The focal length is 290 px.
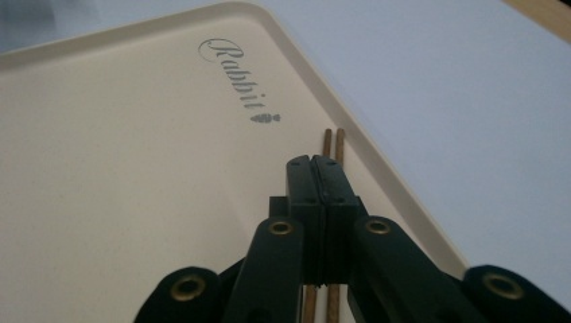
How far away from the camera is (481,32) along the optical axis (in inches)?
10.20

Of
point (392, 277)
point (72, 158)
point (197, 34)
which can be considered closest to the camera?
point (392, 277)

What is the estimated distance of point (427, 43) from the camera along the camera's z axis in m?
0.25

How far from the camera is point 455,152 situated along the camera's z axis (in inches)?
7.61

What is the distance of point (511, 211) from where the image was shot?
173mm

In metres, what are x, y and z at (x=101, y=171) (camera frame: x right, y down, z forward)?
(-0.111, 0.006, 0.175)

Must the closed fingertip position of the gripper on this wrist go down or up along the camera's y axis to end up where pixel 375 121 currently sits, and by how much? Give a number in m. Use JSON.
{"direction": "up", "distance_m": 0.034}

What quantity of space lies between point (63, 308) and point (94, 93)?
141 mm

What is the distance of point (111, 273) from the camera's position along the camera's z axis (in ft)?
0.48

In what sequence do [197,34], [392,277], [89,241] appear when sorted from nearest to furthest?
[392,277], [89,241], [197,34]

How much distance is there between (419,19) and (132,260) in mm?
296

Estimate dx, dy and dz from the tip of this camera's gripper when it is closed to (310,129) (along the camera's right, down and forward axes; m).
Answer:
(0.008, -0.028, 0.083)

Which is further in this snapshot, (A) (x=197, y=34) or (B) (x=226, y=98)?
(A) (x=197, y=34)

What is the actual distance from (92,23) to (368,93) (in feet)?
0.80

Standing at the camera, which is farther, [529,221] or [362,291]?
[529,221]

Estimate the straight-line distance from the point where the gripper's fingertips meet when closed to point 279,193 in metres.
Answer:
0.06

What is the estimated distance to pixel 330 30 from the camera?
0.26m

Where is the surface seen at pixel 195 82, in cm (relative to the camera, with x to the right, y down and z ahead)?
(-6.6, -5.8, 21.6)

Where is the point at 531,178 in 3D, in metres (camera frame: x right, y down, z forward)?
(0.157, 0.011, 0.185)

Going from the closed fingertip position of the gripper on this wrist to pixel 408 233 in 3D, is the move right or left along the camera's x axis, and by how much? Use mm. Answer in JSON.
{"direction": "right", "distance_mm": 60}

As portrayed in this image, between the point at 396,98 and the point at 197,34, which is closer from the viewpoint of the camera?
the point at 396,98

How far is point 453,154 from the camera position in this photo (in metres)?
0.19

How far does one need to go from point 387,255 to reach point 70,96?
23.5 cm

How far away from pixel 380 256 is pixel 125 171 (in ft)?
0.54

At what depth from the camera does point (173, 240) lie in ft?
0.51

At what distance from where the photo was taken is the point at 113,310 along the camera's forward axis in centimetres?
13.8

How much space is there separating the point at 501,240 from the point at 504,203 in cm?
2.4
